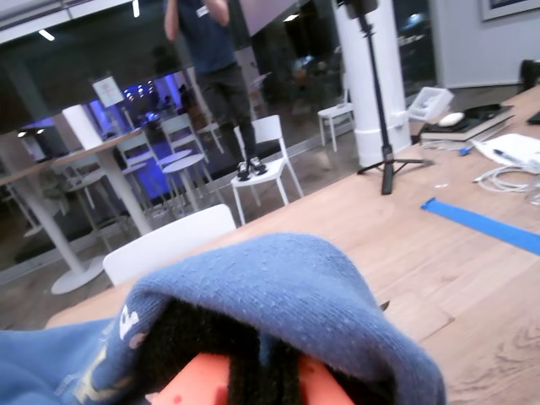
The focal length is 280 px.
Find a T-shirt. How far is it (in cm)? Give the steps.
Location: (208, 40)
Edge pixels: (186, 39), (222, 26)
Apparent size = sqrt((222 - 186)^2 + (39 - 26)^2) = 38 px
True size: about 26.7 cm
Distance = focal length * true size / apparent size = 280 * 26.7 / 38 = 196.7 cm
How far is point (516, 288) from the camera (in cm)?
43.6
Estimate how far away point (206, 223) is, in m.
0.94
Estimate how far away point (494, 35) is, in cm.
367.5
